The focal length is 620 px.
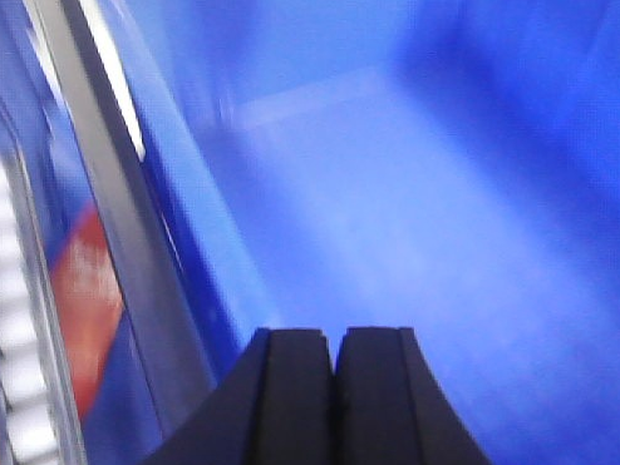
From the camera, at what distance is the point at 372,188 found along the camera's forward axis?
451mm

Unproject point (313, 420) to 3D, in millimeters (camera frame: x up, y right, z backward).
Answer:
(-27, 0, -92)

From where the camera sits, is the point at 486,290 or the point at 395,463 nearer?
the point at 395,463

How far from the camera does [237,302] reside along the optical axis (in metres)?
0.22

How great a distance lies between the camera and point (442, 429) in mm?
87

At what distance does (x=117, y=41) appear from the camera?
324 mm

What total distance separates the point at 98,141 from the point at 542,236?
1.011 feet

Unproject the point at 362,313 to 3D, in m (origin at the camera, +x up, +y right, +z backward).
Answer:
(-0.050, 0.032, -0.388)

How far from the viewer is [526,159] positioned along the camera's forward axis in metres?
0.47

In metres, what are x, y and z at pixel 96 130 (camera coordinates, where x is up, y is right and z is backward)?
(0.069, -0.144, -0.418)

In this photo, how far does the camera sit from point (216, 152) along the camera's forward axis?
473 millimetres

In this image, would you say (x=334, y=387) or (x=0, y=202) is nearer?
(x=334, y=387)

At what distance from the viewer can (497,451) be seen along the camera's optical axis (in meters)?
0.33

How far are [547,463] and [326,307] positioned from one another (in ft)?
0.48

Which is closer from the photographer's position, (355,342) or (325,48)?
(355,342)

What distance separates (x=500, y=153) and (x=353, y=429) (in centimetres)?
42.0

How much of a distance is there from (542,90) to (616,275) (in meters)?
0.15

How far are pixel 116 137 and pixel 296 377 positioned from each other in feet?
1.15

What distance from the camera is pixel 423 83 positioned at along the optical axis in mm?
524

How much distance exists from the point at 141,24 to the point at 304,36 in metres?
0.12

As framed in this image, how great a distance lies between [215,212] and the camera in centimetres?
24.5
